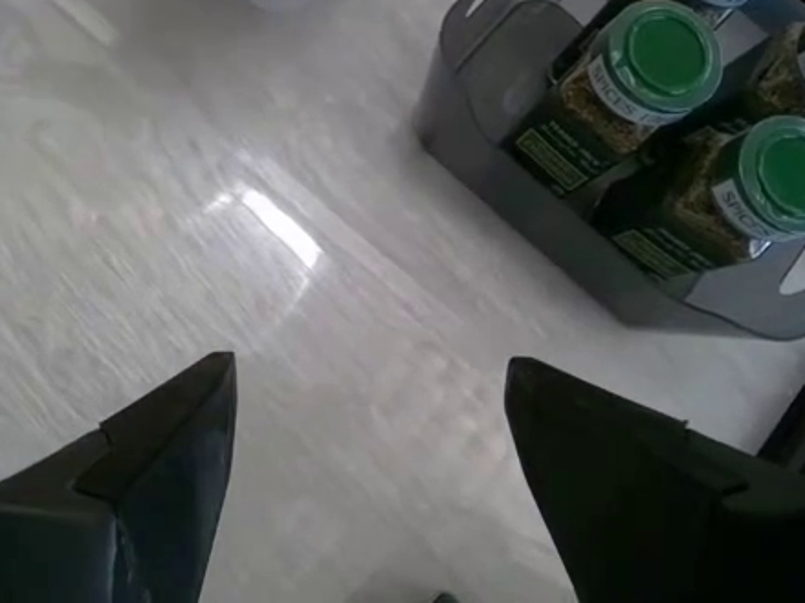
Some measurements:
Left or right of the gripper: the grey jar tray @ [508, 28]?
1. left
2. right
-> 2. right
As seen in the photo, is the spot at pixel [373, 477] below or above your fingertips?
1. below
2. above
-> 1. below
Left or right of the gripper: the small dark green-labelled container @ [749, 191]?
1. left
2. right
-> 2. right
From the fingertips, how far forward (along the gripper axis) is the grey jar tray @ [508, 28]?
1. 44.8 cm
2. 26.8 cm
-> 2. 26.8 cm
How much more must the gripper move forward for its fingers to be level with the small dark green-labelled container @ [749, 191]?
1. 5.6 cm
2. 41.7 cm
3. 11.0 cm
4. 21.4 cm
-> 3. 11.0 cm
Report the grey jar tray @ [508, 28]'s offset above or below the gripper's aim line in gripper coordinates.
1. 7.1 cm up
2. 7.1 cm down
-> 1. 7.1 cm up
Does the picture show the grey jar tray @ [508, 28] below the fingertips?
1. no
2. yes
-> 1. no
